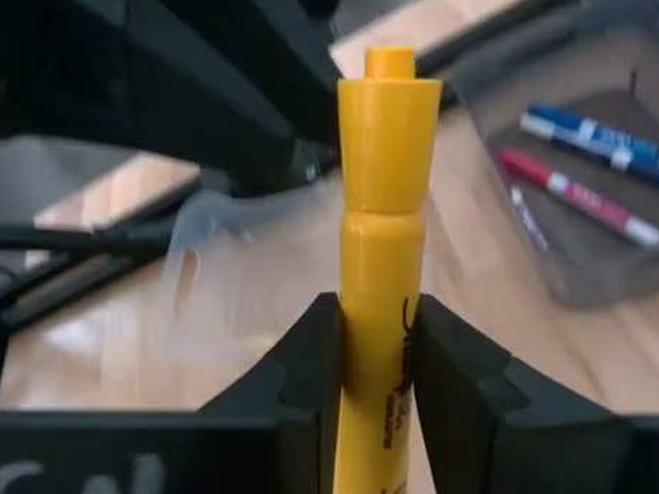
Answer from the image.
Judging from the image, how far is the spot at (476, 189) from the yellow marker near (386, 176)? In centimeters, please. 32.2 centimeters
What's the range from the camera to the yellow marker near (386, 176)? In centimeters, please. 8.3 centimeters
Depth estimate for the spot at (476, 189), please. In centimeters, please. 38.3 centimeters
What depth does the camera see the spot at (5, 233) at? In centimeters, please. 42.1 centimeters
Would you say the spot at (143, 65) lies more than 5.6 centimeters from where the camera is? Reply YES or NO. YES
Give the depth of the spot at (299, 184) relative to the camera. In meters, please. 0.444 meters
